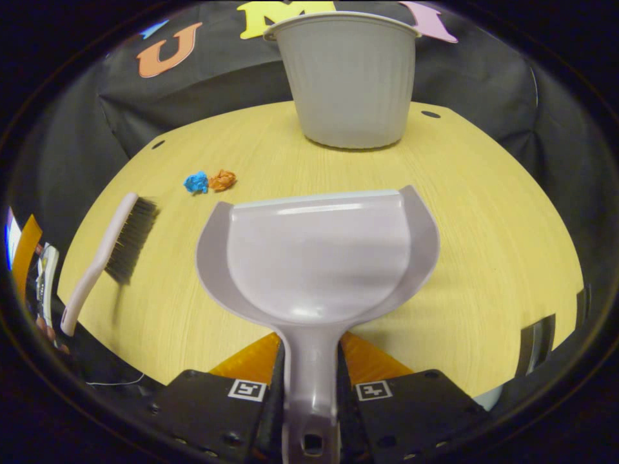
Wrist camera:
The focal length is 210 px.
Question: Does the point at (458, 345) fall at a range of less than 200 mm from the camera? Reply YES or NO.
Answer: YES

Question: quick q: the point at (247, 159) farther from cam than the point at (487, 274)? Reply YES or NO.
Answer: YES

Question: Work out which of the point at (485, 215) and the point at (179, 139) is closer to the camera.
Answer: Going with the point at (485, 215).

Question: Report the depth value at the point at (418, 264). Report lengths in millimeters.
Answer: 140 mm, roughly.

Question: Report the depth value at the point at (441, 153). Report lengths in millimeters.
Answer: I'd estimate 263 mm.

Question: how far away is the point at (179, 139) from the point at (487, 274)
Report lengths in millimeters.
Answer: approx 731 mm

